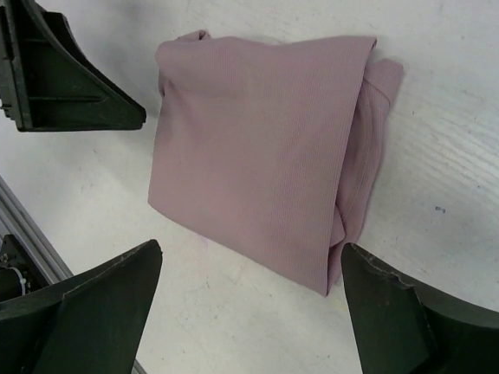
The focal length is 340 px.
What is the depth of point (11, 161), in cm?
57.0
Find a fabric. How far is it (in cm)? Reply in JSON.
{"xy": [270, 130], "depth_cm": 27.2}
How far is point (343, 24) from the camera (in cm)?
26.6
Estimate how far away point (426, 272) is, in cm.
24.2
